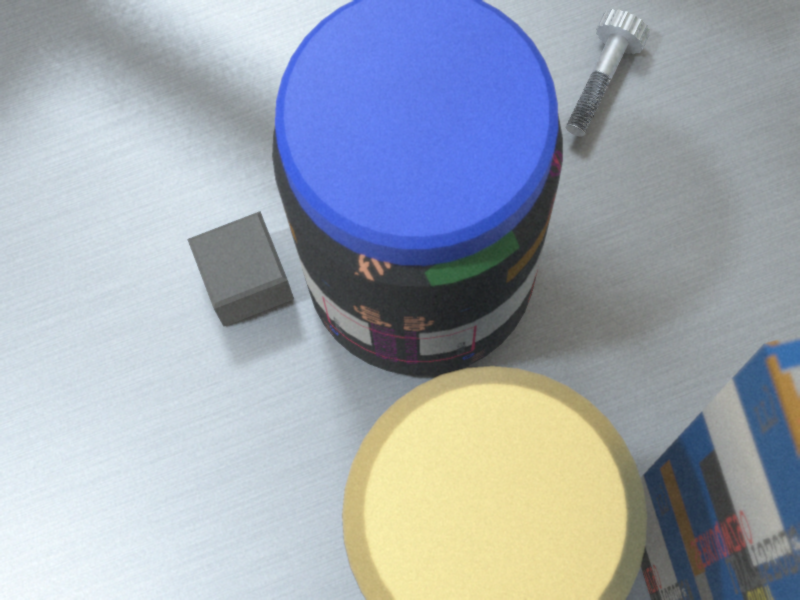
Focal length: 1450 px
how far between the jar at pixel x=418, y=177 and the spot at pixel x=327, y=227 Answer: 22 mm
how far between the bolt at pixel x=617, y=42 and the block at pixel x=240, y=269 Answer: 124 mm
how far between the spot at pixel x=317, y=43 and the spot at pixel x=790, y=432 Answer: 133 mm
how far between the spot at pixel x=492, y=0 and the spot at pixel x=433, y=51 Answer: 133 mm
